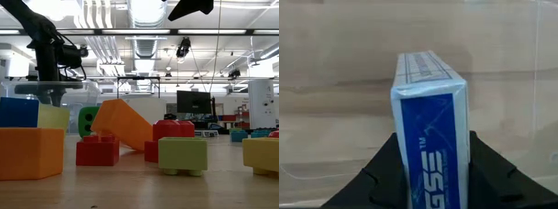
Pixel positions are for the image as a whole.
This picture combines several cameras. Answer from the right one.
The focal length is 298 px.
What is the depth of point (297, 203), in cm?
17.2
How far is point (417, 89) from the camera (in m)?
0.071
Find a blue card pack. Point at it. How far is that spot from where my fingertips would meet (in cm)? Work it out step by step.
Where the fingertips would meet: pixel (426, 144), depth ≈ 11.0 cm
Blue card pack: pixel (431, 123), depth ≈ 7.3 cm
Ahead = object depth − fingertip depth = 7.3 − 11.0 = -3.7 cm
Right of the fingertips ≈ -0.2 cm
Down from the fingertips ≈ -1.2 cm
Total distance = √(ahead² + right² + down²) = √((-3.7)² + (-0.2)² + (-1.2)²) = 3.9 cm
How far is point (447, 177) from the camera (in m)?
0.075
